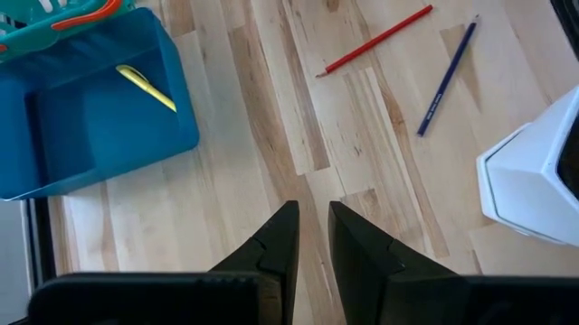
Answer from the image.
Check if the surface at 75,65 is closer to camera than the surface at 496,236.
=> no
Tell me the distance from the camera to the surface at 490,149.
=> around 353mm
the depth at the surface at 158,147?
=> around 371mm
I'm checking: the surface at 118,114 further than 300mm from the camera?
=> yes
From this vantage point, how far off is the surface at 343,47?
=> around 397mm
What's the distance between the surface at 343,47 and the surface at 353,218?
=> around 361mm
